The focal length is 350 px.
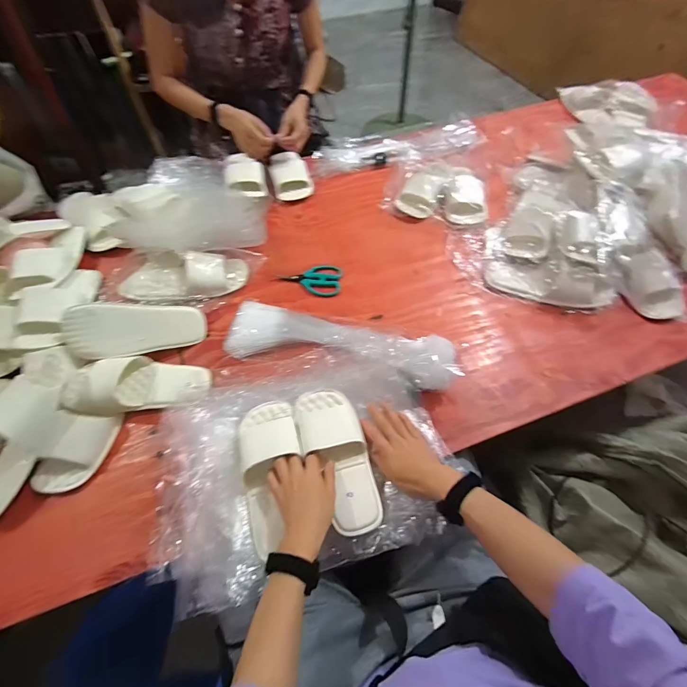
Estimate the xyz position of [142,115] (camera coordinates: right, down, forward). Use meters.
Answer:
(-0.936, -1.062, 1.643)

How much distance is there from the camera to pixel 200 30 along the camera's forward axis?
0.868 m

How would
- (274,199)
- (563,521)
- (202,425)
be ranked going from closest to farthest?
(202,425) → (563,521) → (274,199)

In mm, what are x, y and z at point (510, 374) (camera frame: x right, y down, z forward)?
(312, 57, 658)

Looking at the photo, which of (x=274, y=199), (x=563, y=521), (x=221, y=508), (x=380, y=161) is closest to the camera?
(x=221, y=508)

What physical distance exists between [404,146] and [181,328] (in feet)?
2.518

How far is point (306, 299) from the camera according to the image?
2.431 ft

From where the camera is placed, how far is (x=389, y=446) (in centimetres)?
54.9

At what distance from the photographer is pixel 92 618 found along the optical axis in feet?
2.098

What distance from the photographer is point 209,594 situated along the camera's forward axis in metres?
0.439

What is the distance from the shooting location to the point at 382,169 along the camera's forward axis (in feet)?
3.214

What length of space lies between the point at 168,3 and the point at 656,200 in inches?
46.55

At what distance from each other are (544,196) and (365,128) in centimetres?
154.0

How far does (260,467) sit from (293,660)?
0.775ft

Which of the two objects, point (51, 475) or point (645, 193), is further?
point (645, 193)

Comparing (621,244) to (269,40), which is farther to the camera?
(269,40)

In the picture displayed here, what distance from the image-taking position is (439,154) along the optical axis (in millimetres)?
974

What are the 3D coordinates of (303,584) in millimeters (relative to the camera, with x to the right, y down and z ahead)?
(-44, 270, 394)

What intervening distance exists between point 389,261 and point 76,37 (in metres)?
2.478

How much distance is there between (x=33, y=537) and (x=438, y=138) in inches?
48.72

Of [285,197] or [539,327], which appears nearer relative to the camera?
[539,327]

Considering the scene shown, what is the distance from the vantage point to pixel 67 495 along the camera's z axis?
54.2 cm

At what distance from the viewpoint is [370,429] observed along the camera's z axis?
58.2 centimetres
